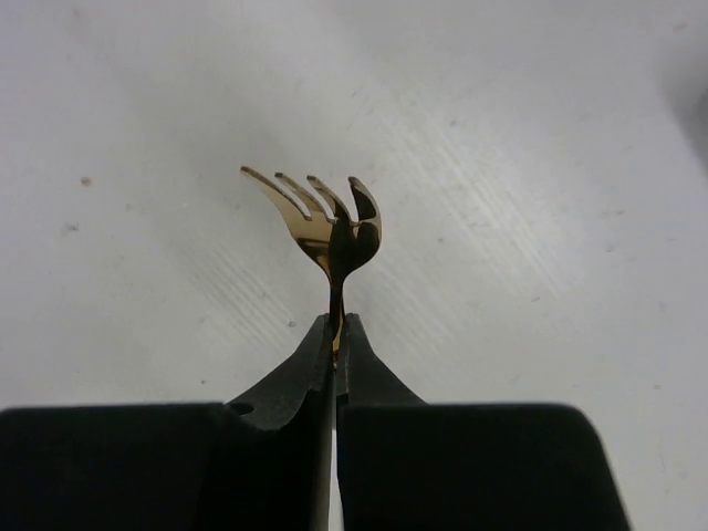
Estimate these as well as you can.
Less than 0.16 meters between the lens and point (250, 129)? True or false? False
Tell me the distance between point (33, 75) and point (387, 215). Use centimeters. Straight line: 18.2 centimeters.
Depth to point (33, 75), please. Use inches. Estimated at 8.1 inches.
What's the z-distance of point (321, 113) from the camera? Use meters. 0.205 meters or so.
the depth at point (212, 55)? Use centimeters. It's roughly 20.1 centimeters from the lens.
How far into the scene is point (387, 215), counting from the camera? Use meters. Looks like 0.216 meters.
